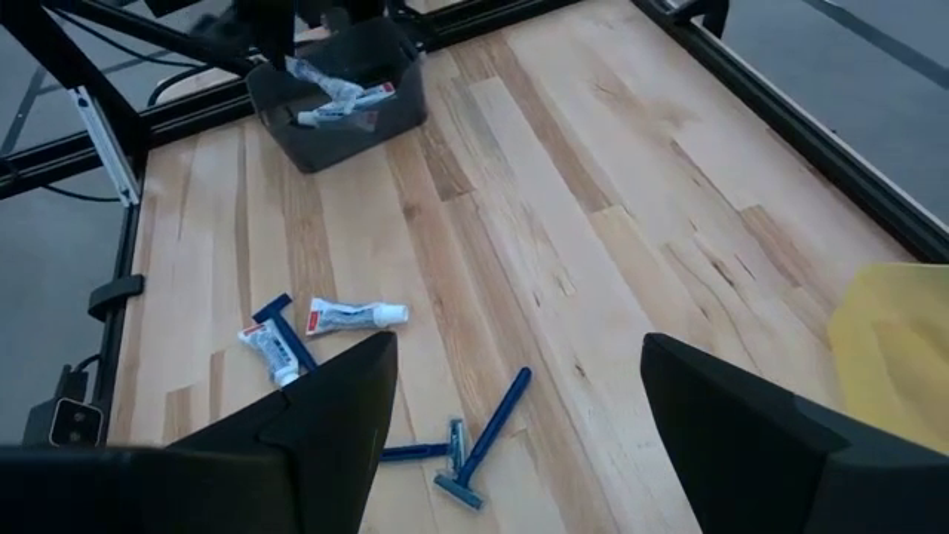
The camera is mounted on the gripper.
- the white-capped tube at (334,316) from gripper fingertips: 38.0 centimeters.
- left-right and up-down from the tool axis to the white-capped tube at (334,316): Left 14.6 centimeters; down 14.8 centimeters.
